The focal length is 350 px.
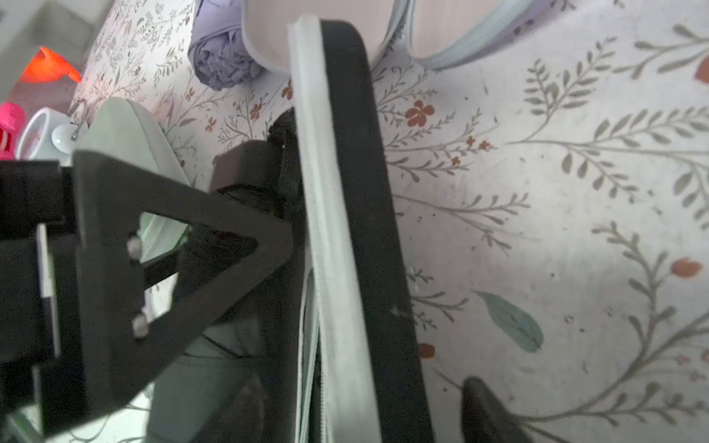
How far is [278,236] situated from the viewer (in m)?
0.152

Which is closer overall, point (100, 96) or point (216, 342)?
point (216, 342)

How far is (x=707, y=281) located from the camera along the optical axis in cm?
9.7

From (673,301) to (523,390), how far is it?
0.052 meters

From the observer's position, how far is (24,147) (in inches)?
18.14

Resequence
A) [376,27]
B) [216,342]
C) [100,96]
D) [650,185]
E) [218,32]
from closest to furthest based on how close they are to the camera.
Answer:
1. [650,185]
2. [216,342]
3. [376,27]
4. [218,32]
5. [100,96]

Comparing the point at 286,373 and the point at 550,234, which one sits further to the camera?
the point at 286,373

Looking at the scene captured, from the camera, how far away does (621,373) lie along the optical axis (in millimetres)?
105

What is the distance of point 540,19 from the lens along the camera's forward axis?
0.140 meters

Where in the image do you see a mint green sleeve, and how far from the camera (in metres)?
(123, 131), 0.281 metres

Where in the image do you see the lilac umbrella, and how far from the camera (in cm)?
(224, 24), 22.4 cm

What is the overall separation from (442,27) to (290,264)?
0.128m

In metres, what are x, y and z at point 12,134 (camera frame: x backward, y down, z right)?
(-0.533, -0.125, -0.528)

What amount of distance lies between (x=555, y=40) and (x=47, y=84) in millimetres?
756

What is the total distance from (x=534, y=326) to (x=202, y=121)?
28.0 centimetres

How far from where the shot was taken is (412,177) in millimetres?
160

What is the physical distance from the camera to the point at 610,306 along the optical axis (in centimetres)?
11.0

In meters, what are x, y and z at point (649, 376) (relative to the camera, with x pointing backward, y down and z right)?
(-0.101, 0.042, 0.086)

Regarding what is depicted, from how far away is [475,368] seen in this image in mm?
129
